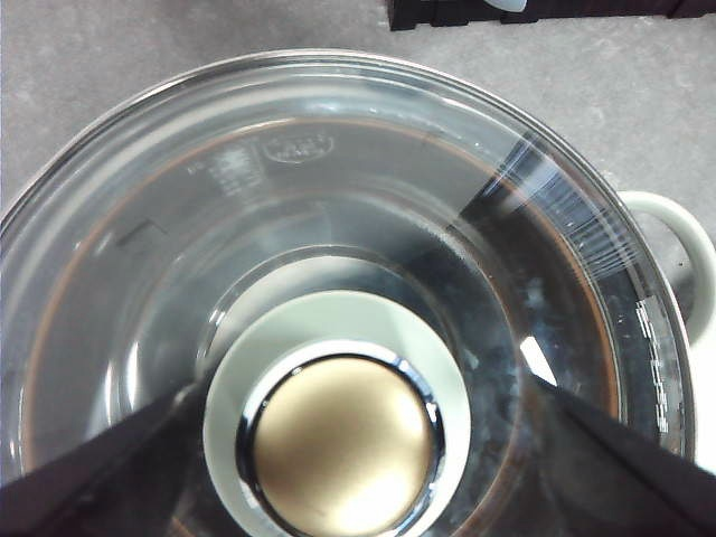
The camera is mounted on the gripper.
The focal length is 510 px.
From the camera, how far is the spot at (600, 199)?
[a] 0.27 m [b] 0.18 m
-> [b] 0.18 m
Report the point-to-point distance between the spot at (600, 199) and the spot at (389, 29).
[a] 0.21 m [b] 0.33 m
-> [a] 0.21 m
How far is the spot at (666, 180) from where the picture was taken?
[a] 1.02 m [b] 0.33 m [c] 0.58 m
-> [b] 0.33 m
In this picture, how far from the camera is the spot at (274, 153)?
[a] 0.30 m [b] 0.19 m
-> [b] 0.19 m
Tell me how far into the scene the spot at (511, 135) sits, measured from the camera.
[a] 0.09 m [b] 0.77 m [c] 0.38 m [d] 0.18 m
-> [d] 0.18 m
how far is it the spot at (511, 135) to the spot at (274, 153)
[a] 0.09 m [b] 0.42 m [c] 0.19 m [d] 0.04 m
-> [a] 0.09 m
